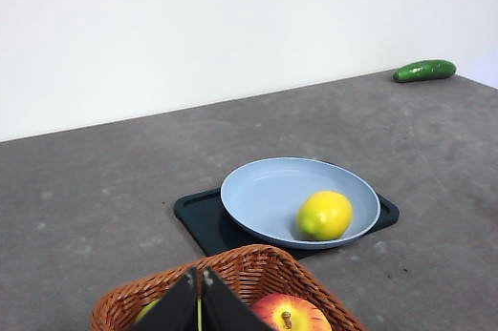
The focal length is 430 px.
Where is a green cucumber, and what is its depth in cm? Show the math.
Position in the image: (423, 71)
Endpoints: (392, 73), (456, 67)
Span in pixels = √((456 - 392)² + (73 - 67)²) = 64 px
Physical span ≈ 15.8 cm
Depth = focal length × physical span / span in pixels = 430 × 15.8 / 64 = 106.2 cm
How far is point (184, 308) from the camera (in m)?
0.102
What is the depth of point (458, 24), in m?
1.062
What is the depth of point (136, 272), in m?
0.491
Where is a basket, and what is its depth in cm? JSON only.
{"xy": [258, 268], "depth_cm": 43.3}
